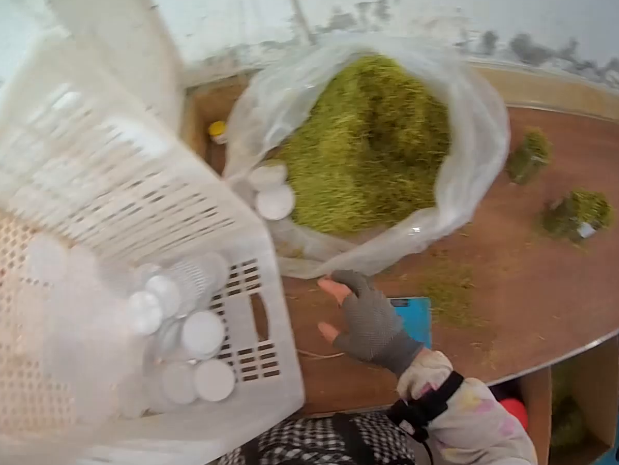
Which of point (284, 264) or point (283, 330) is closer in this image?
point (283, 330)

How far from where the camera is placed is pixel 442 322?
581mm

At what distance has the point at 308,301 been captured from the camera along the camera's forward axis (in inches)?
24.29

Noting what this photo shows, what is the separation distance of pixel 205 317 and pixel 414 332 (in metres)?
0.406

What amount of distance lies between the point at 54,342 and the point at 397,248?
61.2 centimetres

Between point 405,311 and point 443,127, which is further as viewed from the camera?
point 443,127

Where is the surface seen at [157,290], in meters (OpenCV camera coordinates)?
(-0.285, 0.108, 0.544)

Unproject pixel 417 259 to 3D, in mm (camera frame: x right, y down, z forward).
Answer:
(225, 52, 632)

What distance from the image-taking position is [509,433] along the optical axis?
0.264 meters

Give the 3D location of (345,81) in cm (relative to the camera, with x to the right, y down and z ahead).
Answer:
(8.0, -31.4, 60.9)

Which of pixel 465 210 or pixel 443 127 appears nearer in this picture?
pixel 465 210

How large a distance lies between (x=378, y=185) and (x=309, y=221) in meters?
0.167

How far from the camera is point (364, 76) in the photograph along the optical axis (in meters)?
0.576

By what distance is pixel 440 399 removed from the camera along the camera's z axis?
0.368 m

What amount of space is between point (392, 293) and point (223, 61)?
0.612 meters

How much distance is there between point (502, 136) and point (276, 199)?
1.695 feet

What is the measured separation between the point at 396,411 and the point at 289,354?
0.232 m

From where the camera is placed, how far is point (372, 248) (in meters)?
0.582

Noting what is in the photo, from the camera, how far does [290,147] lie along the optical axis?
2.300ft

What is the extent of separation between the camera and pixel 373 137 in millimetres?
663

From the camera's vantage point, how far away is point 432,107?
0.673 metres
